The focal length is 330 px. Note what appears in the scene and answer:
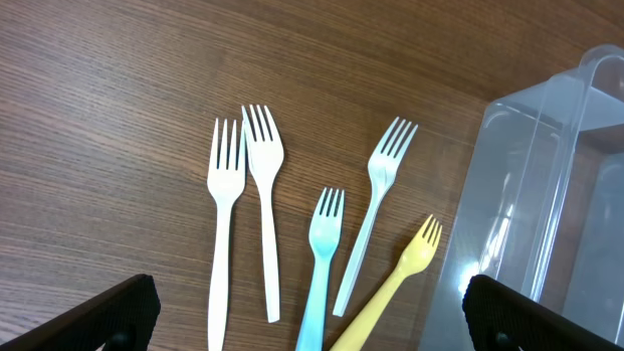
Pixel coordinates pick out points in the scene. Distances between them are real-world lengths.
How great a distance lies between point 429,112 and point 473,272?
0.151 m

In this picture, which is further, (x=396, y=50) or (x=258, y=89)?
(x=396, y=50)

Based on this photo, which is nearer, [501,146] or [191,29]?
[191,29]

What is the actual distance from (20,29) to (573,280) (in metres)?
0.509

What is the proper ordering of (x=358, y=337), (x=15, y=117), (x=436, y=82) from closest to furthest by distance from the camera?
(x=15, y=117) < (x=358, y=337) < (x=436, y=82)

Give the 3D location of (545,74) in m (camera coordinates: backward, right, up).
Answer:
(-0.318, 0.231, 0.100)

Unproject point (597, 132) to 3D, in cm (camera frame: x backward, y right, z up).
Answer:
(-30.2, 26.9, 4.1)

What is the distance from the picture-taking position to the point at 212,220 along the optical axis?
243 millimetres

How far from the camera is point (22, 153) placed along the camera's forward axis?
21.6cm

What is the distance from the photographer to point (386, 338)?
0.899 feet

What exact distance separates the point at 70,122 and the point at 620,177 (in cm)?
50.3

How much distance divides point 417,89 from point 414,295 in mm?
179

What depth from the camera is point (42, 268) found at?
8.55 inches

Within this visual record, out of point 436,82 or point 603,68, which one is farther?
point 436,82

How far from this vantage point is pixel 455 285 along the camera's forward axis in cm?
29.0

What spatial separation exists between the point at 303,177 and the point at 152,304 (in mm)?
174

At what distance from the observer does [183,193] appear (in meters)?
0.239

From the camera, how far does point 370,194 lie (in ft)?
0.894

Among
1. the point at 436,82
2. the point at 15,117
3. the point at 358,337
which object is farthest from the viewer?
the point at 436,82

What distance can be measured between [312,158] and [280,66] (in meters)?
0.076

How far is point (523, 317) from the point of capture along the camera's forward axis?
2.76 inches

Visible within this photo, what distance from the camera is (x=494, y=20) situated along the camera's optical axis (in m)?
0.306

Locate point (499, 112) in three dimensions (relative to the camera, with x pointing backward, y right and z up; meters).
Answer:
(-0.303, 0.177, 0.060)
